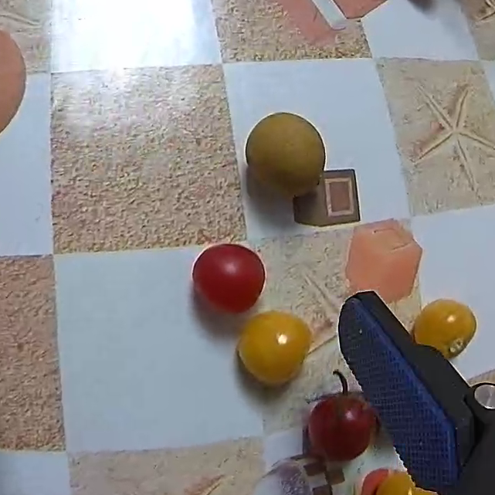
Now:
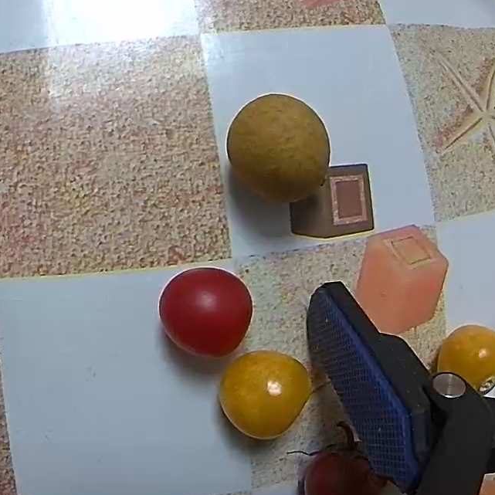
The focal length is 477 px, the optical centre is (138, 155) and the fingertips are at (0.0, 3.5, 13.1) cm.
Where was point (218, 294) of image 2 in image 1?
[238, 264]
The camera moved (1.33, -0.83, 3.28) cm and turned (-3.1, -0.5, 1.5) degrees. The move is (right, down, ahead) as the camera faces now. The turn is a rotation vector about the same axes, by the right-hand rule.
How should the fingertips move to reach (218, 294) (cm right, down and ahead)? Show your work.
In image 1: (238, 264)
Lens distortion: small
Corrected for the turn = (238, 264) rotated by (3.1, 0.5, -1.5) degrees = (244, 235)
Parallax in y = 235 - 294 = -59 px
Pixels from centre = 235 - 155 = 80 px
Depth = (focal length * move down - pixels from centre * move ahead) / parallax = (477 * (-0.83) - 80 * 3.28) / (-59) = (-395.91 - 262.4) / (-59) = -658.31 / (-59) = 11.2 cm
Right of the camera ≈ 2.0 cm
Down from the camera ≈ 3.4 cm
Offset = (right, down, depth) - fingertips = (2.0, 3.4, 11.2) - (0.0, 3.5, 13.1) = (2.0, -0.1, -1.9) cm
Between the fingers? yes
